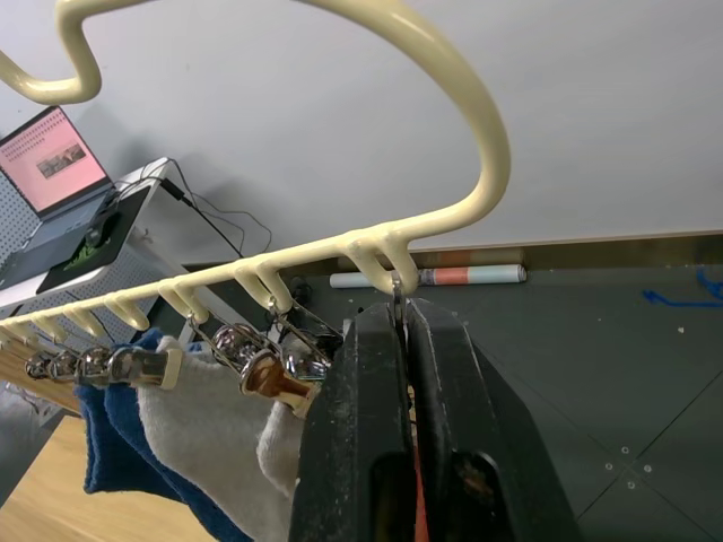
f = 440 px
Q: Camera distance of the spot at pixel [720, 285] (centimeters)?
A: 91.7 centimeters.
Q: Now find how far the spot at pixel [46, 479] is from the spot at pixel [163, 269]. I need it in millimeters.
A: 654 millimeters.
